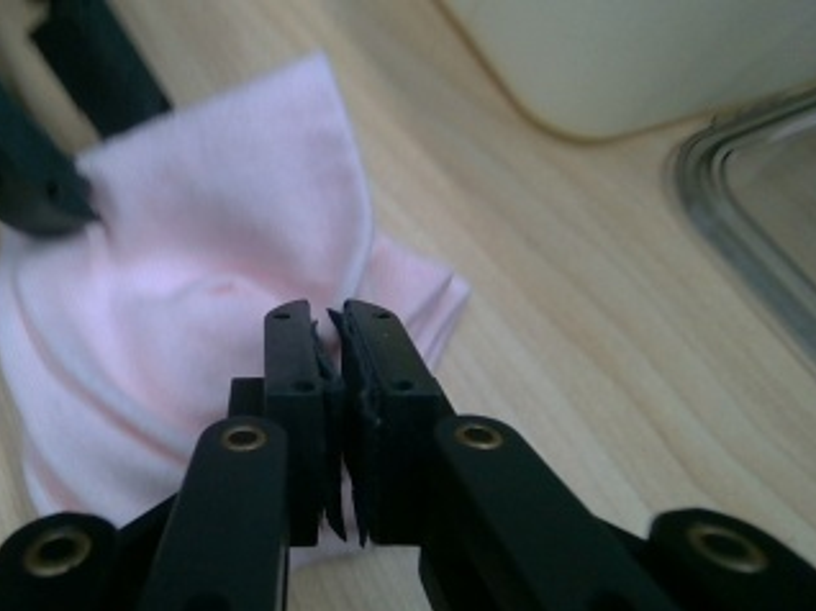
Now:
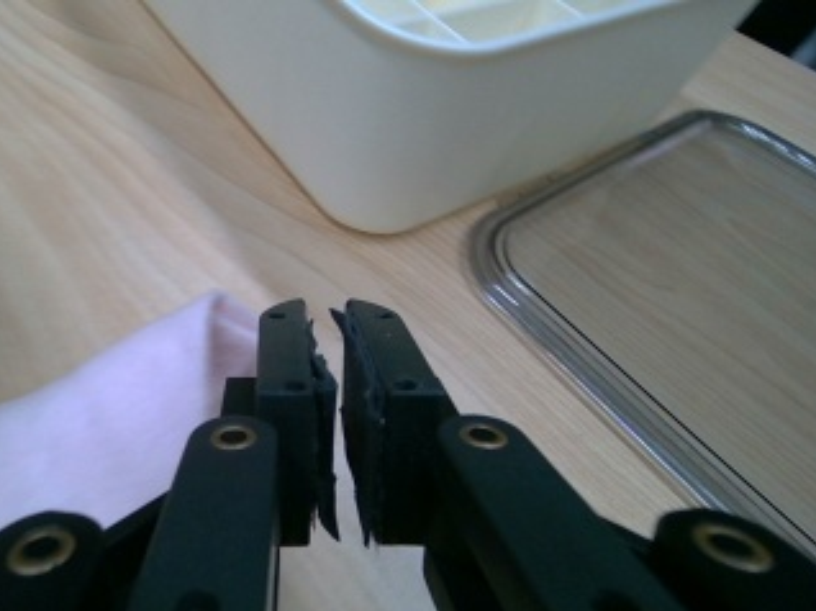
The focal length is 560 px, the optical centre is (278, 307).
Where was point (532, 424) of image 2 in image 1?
[736, 369]
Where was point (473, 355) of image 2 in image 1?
[674, 286]
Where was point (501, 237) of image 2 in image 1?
[719, 158]
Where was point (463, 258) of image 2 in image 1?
[666, 178]
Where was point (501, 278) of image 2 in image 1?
[714, 205]
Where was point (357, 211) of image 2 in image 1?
[565, 108]
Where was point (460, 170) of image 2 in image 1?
[704, 73]
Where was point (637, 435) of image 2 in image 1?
out of view
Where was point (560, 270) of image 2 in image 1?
[776, 207]
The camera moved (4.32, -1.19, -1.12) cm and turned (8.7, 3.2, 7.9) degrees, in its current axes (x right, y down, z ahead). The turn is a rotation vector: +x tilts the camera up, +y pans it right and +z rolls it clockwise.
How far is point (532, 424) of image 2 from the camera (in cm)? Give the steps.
Same point in image 1: (736, 369)
Lens distortion: small
Corrected for the turn = (736, 369) rotated by (-8.7, -3.2, -7.9) degrees = (704, 391)
Shift in x = 704 − 532 = 172 px
Pixels from centre = 704 − 278 = 426 px
Depth = (focal length × move right − pixels from centre × move ahead) ÷ shift = (560 × 4.32 − 426 × (-1.12)) ÷ 172 = (2419.2 − (-477.12)) ÷ 172 = 2896.32 ÷ 172 = 16.8 cm
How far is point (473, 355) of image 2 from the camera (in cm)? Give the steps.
Same point in image 1: (674, 286)
Lens distortion: small
Corrected for the turn = (674, 286) rotated by (-8.7, -3.2, -7.9) degrees = (628, 320)
Shift in x = 628 − 473 = 155 px
Pixels from centre = 628 − 278 = 350 px
Depth = (focal length × move right − pixels from centre × move ahead) ÷ shift = (560 × 4.32 − 350 × (-1.12)) ÷ 155 = (2419.2 − (-392)) ÷ 155 = 2811.2 ÷ 155 = 18.1 cm
